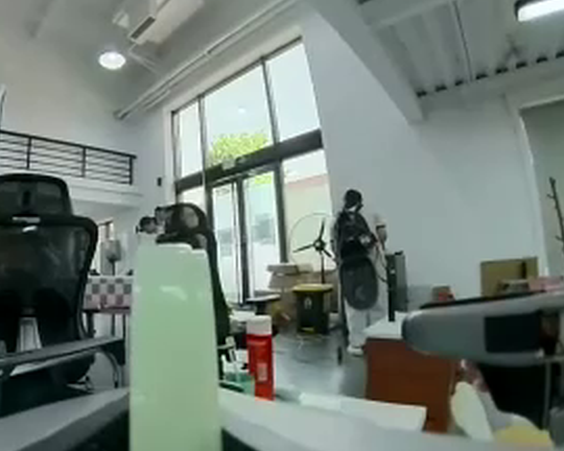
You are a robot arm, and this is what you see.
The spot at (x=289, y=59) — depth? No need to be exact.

5.02 m.

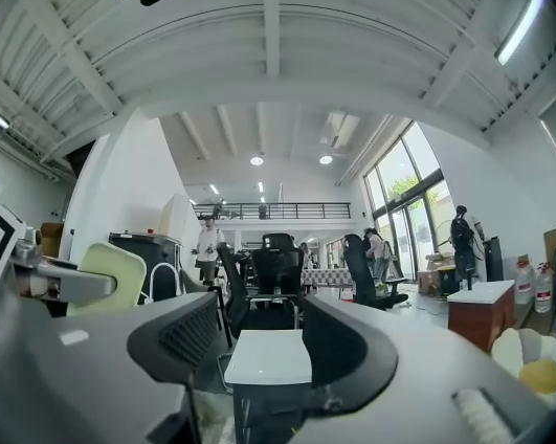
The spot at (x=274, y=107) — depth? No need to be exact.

4.78 m.

